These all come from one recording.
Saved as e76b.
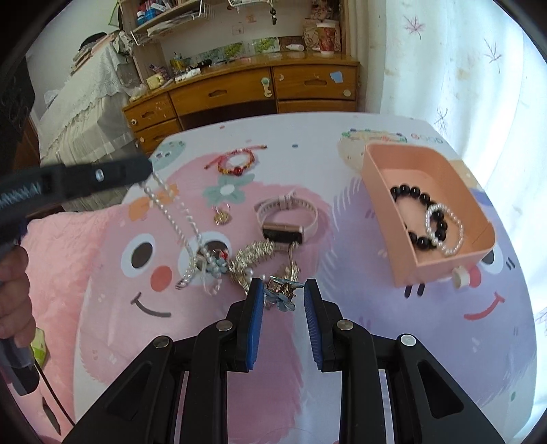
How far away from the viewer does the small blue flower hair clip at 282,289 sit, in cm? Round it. Roughly 13 cm.
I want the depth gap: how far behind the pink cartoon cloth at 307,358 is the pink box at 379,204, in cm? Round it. Around 6 cm, I think.
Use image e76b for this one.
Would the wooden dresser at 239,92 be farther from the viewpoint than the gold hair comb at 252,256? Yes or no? yes
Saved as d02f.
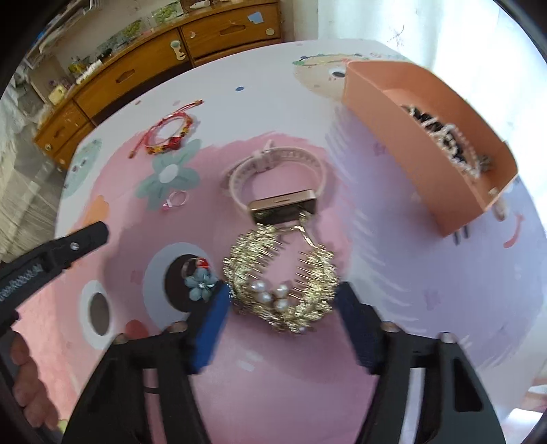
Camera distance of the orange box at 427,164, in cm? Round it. I'd estimate 12 cm.
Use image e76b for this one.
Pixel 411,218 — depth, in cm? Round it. 22 cm, roughly.
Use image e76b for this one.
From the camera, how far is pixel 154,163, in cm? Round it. 38 cm from the camera.
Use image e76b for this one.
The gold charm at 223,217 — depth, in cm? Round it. I'd estimate 26 cm.
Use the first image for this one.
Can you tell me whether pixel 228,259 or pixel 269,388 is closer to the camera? It looks like pixel 269,388 is nearer.
